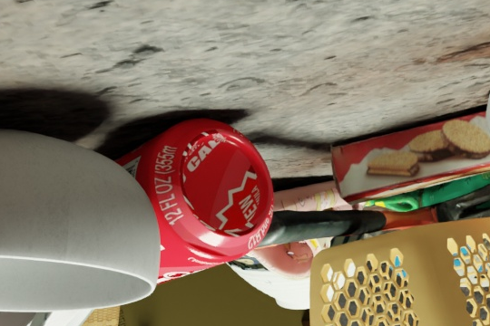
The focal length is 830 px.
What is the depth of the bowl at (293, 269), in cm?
93.9
